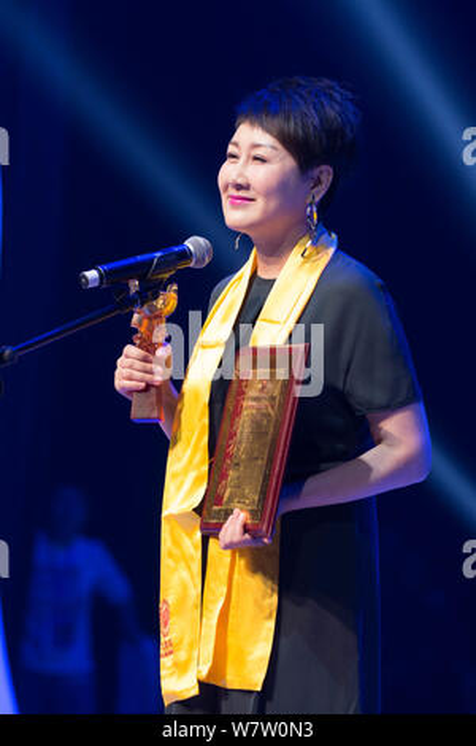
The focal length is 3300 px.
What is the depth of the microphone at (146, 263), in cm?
499.2
